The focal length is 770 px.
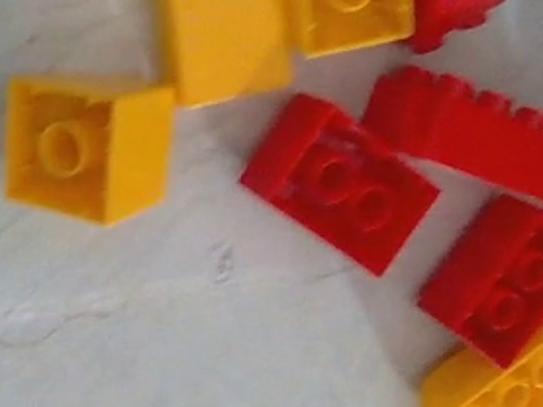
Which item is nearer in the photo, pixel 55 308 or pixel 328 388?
pixel 55 308

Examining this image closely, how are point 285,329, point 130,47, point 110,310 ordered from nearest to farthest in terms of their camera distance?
point 130,47 → point 110,310 → point 285,329

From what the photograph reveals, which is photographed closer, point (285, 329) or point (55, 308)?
point (55, 308)

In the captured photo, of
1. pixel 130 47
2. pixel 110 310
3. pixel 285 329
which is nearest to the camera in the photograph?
pixel 130 47

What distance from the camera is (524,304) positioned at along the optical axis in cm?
26.6

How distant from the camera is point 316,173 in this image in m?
0.210

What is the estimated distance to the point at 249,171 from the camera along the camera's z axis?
0.218m

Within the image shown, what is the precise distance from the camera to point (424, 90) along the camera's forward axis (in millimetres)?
216

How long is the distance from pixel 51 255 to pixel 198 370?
63 millimetres

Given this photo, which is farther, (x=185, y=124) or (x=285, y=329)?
(x=285, y=329)

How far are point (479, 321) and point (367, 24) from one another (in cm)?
11.0

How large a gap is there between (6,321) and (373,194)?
0.109 meters

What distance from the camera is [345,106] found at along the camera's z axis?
233 mm

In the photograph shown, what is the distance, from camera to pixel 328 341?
0.261 meters

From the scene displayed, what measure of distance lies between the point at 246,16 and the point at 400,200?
0.071 meters

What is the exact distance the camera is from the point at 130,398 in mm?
233

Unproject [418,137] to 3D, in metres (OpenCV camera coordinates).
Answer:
(0.039, -0.018, 0.213)

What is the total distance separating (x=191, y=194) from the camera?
8.68 inches

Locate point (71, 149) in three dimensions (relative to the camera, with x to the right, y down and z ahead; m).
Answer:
(-0.049, -0.013, 0.184)

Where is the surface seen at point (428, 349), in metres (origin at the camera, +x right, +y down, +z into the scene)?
(0.055, 0.052, 0.283)

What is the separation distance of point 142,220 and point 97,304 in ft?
0.092

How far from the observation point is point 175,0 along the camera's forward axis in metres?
0.185
